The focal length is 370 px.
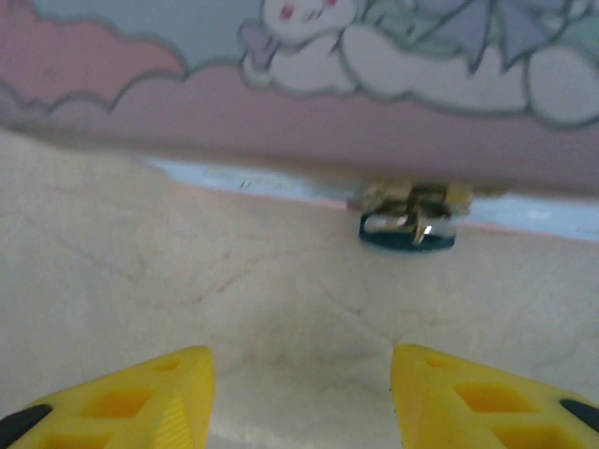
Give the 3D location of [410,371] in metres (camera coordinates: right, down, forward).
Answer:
(0.025, 0.031, 0.078)

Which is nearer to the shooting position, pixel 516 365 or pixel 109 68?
pixel 109 68

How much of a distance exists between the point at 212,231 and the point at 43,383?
91 millimetres

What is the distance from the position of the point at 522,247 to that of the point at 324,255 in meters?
0.063

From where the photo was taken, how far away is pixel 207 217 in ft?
0.441

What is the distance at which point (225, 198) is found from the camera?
0.439 ft

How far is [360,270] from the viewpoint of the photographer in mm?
123

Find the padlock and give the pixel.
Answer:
(406,230)

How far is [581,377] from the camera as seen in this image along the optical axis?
109 millimetres

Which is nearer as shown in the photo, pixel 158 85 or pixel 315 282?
pixel 158 85

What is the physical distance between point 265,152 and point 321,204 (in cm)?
7.4

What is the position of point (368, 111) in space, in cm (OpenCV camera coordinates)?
(1.0, -1.6, 5.2)

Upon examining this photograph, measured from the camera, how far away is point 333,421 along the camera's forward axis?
121mm

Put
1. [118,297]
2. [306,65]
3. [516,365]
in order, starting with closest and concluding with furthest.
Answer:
[306,65] → [516,365] → [118,297]

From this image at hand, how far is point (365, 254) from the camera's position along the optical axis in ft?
0.404

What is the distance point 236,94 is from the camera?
56mm

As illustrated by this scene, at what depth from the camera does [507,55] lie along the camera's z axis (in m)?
0.049

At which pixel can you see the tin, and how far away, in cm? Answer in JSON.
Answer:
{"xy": [282, 94], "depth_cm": 5.4}
